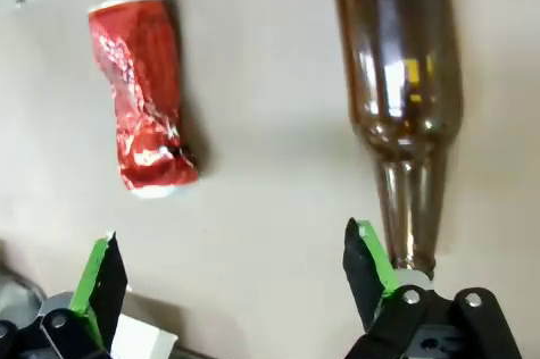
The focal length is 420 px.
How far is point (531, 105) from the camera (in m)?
0.16
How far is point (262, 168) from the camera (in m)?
0.26
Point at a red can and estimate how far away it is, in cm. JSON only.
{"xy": [131, 30], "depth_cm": 23.6}
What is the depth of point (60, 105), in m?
0.37
